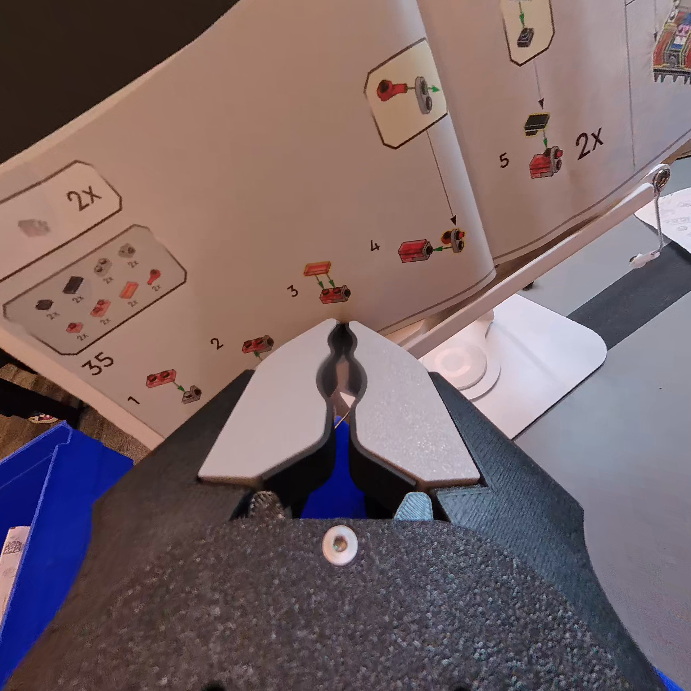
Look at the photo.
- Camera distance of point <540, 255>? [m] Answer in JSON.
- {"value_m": 0.145}
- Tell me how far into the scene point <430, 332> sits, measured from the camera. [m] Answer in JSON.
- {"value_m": 0.142}
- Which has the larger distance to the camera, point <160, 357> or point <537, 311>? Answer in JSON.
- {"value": "point <537, 311>"}
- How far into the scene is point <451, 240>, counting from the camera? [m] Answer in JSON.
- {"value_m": 0.124}
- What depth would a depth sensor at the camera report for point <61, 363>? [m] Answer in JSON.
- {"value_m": 0.111}
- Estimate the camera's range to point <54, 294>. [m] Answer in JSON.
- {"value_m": 0.100}
